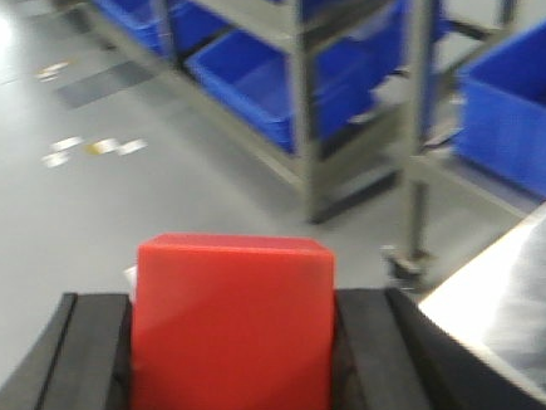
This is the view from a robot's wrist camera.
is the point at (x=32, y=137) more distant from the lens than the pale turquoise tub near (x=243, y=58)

not in this picture

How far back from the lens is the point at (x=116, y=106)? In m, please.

about 2.05m

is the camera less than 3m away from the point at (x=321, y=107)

yep

